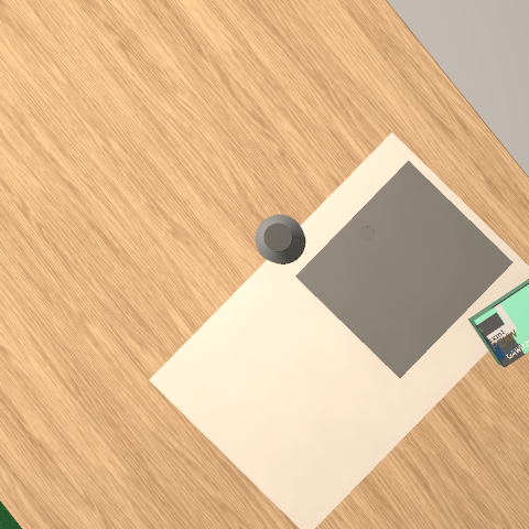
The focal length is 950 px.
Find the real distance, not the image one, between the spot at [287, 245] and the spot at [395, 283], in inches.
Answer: 7
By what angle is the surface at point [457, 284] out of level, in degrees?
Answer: 0
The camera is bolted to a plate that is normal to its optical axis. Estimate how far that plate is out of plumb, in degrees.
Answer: 86
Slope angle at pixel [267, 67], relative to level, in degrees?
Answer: 0
